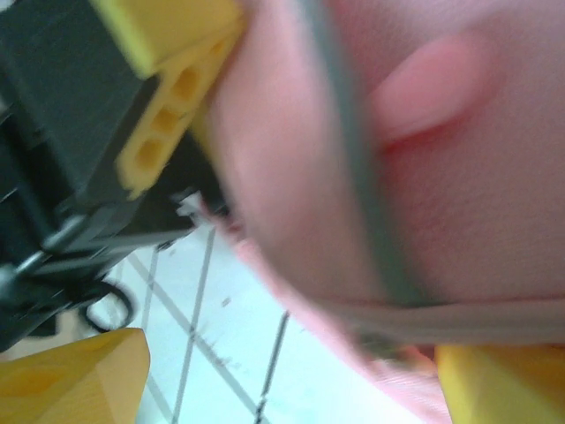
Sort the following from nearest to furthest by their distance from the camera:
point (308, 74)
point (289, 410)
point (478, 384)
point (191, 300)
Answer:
point (478, 384)
point (308, 74)
point (289, 410)
point (191, 300)

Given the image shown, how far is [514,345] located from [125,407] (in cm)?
8.9

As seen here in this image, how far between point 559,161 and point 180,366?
329 mm

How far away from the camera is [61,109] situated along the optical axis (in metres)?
0.090

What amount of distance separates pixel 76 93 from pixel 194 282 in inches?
9.20

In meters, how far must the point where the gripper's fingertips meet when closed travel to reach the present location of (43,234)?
0.076

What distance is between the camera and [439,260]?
8.4 centimetres

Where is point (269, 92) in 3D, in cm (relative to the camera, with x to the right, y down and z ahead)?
(-0.4, -3.6, 10.2)

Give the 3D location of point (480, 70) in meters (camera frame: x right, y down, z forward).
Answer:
(0.044, -0.032, 0.077)

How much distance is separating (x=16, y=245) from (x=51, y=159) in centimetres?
2.8

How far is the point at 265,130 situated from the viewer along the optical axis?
10.5 cm

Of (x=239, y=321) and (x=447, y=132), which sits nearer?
(x=447, y=132)

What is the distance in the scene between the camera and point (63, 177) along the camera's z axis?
0.102 metres

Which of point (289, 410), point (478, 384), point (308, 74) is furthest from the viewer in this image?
point (289, 410)

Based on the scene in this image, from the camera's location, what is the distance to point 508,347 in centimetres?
7.3

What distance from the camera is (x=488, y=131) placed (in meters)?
0.078

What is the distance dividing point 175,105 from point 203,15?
0.026 metres

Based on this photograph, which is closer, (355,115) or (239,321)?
(355,115)

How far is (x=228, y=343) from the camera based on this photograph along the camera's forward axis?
0.864ft

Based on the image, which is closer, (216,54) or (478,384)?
(478,384)

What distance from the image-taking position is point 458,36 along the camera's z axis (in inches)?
3.13

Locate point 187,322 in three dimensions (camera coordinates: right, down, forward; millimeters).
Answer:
(-85, 96, 313)

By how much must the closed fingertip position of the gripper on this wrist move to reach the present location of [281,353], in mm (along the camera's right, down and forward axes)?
(-3, 52, 126)

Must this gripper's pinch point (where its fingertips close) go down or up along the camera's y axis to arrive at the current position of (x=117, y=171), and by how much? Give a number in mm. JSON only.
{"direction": "up", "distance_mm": 46}

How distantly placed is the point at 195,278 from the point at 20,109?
22.1 cm

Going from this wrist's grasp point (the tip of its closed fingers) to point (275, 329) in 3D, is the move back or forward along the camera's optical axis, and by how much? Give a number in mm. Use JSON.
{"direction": "forward", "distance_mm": 130}

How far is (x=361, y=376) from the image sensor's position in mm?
172
